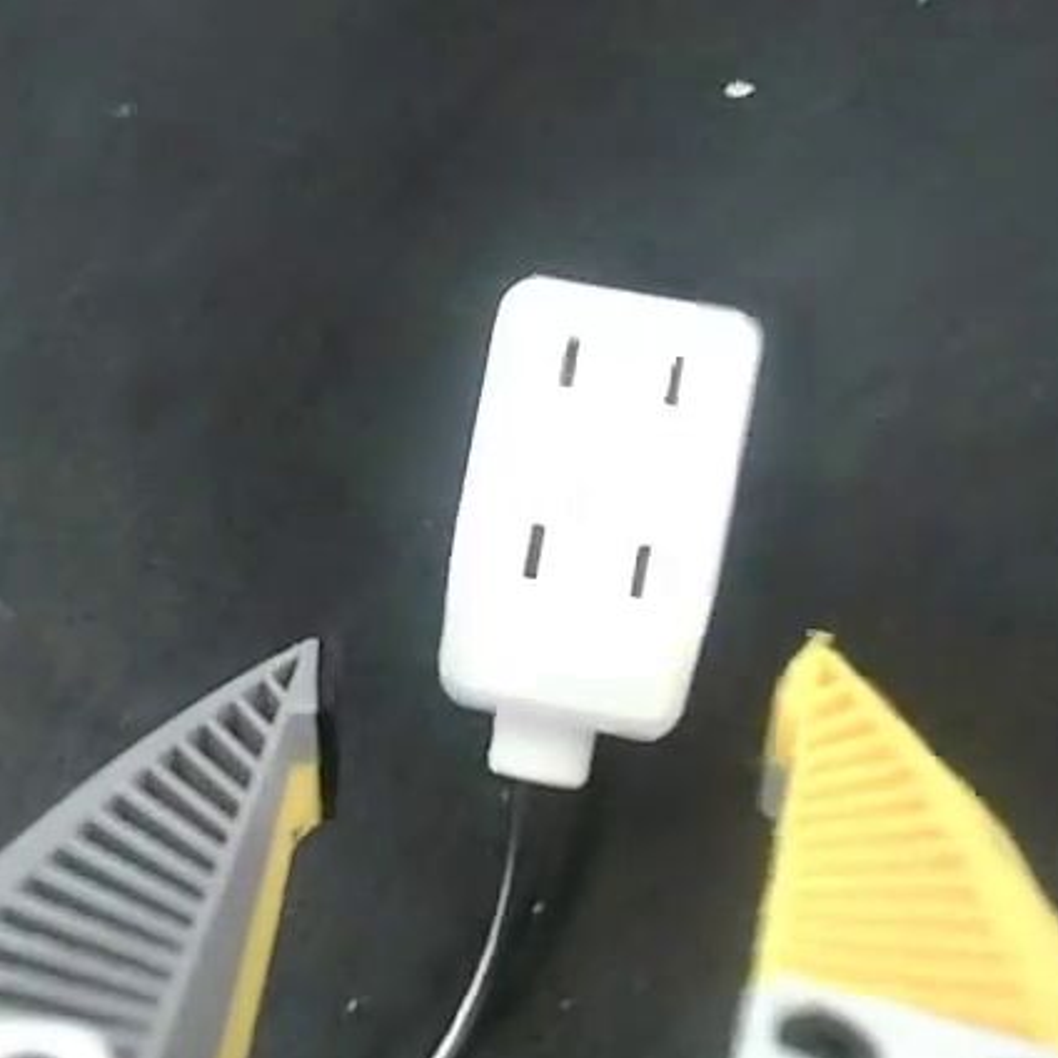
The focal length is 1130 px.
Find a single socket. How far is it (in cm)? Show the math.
Position in the image: (602, 502)
Opposite edges: (543, 784), (636, 293)
Span in pixels = sqrt((636 - 543)^2 + (784 - 293)^2) = 500 px
Physical span: about 5.4 cm
Depth = focal length * physical span / span in pixels = 1130 * 5.4 / 500 = 12.2 cm
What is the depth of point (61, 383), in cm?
15.6
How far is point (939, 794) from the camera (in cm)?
10.0
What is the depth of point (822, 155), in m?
0.14
